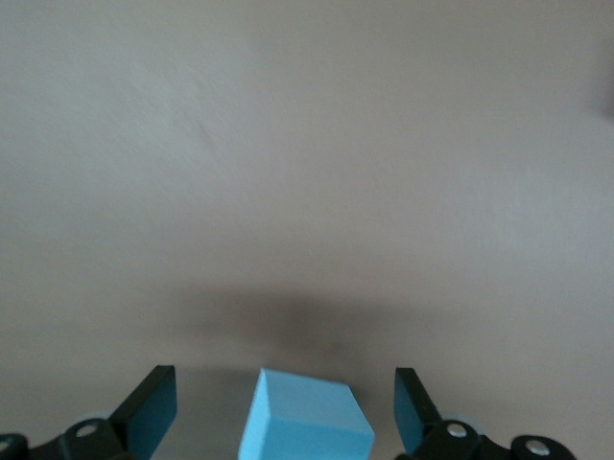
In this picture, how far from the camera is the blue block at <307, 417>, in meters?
0.183 meters
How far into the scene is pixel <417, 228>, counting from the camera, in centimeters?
25.3 centimeters
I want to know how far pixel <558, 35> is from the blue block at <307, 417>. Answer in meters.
0.298 meters
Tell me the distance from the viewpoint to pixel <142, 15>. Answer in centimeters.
21.4 centimeters
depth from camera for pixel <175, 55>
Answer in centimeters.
21.9 centimeters
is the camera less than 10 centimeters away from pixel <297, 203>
no
